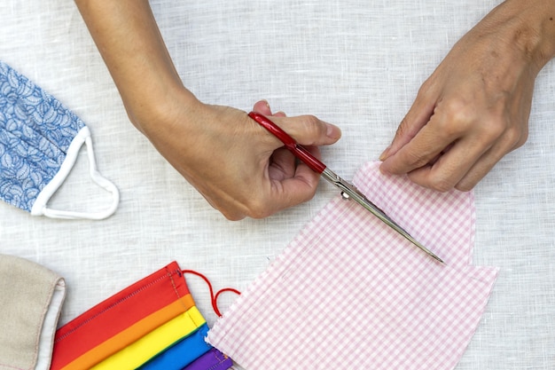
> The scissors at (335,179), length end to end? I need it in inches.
Roughly 6.3 inches.
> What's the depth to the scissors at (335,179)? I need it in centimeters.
Roughly 58.0 centimeters.
